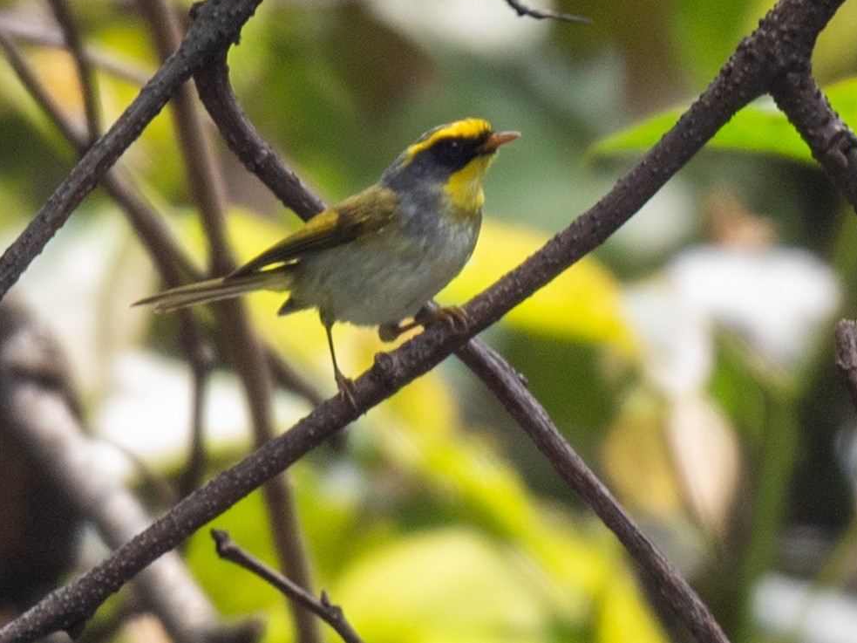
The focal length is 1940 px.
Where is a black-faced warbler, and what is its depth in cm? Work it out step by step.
Pixel: (377, 241)
Opposite edges: (157, 311), (518, 134)
Apparent size = sqrt((518 - 157)^2 + (311 - 134)^2) = 402 px
Actual size: about 9.0 cm
Distance from the camera = focal length * actual size / apparent size = 1940 * 9.0 / 402 = 43.4 cm
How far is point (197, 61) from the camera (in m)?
0.288
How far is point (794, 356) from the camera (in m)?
0.599
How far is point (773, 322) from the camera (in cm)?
61.0
